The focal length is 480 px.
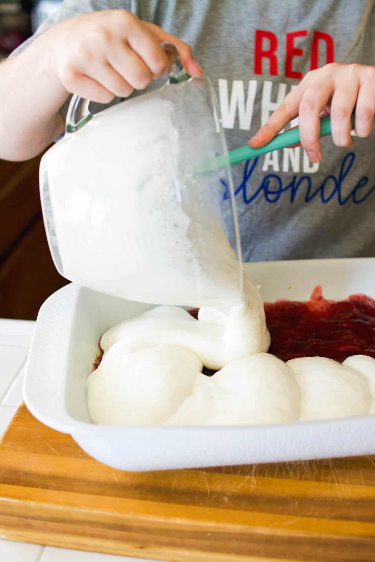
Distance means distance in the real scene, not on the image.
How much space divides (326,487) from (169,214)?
1.03ft

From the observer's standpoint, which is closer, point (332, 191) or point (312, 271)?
point (312, 271)

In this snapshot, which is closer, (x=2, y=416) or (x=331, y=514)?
(x=331, y=514)

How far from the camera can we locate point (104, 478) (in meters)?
0.51

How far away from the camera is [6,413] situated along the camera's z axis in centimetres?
61

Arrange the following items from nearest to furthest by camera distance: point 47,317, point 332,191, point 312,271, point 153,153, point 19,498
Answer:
point 153,153
point 19,498
point 47,317
point 312,271
point 332,191

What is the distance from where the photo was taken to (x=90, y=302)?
2.12ft

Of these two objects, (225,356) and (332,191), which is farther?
(332,191)

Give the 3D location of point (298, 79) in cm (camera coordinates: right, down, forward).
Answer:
(18, -33, 79)

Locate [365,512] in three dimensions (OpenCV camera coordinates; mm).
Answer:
(171, 222, 465)

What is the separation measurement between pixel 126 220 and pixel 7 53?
5.90ft

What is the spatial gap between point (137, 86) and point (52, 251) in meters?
0.18

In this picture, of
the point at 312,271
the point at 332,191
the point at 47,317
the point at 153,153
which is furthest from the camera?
the point at 332,191

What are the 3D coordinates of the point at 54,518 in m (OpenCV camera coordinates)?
(-0.13, 0.24, 0.48)

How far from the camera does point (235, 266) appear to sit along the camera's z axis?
468 mm

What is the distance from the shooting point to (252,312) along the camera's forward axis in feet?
1.87

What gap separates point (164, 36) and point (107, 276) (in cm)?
25

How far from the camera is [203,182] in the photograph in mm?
424

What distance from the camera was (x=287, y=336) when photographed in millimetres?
645

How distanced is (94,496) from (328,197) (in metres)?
0.64

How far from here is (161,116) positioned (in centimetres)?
42

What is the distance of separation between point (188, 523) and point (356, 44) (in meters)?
0.74

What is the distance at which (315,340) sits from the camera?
0.63m
